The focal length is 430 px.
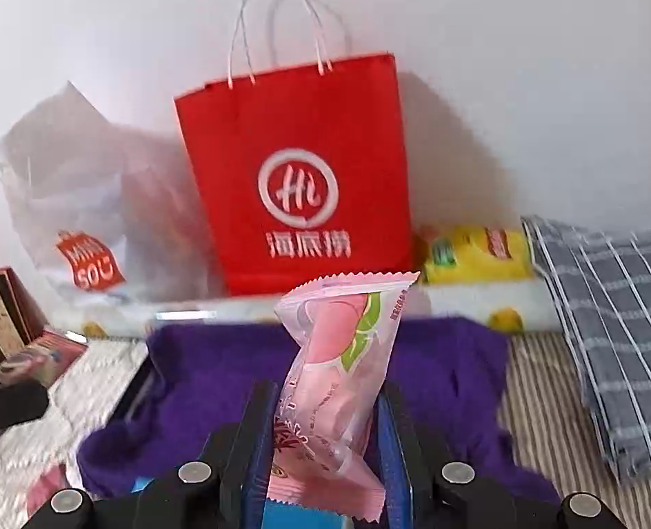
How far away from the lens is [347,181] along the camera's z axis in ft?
1.364

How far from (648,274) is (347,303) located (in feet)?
1.446

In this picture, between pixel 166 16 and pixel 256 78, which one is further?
pixel 166 16

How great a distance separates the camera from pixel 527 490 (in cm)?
24.1

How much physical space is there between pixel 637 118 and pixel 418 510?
569mm

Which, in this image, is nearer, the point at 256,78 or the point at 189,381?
the point at 256,78

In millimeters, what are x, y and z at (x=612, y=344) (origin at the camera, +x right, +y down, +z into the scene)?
(258, 69, 314)

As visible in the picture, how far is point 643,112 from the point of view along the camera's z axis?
408mm

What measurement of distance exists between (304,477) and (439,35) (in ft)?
1.533

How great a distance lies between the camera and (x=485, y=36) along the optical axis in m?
0.408

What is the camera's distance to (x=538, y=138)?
462 mm

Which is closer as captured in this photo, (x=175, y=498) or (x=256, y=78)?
(x=175, y=498)

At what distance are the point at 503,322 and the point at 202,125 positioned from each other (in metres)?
0.366

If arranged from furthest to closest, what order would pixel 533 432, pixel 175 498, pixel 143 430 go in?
1. pixel 143 430
2. pixel 533 432
3. pixel 175 498

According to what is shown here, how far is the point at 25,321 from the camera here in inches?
30.36

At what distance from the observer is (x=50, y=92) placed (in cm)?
50.7

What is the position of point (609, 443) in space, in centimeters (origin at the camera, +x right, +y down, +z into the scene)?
(22.5, 13.8, 25.8)

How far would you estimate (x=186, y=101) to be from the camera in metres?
0.397

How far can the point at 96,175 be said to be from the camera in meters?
0.424

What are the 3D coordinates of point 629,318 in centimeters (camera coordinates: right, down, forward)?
(30.7, 5.1, 34.6)

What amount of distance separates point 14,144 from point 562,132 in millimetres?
632

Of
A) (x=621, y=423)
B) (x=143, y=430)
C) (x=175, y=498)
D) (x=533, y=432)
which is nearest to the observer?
(x=175, y=498)

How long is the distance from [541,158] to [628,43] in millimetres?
200
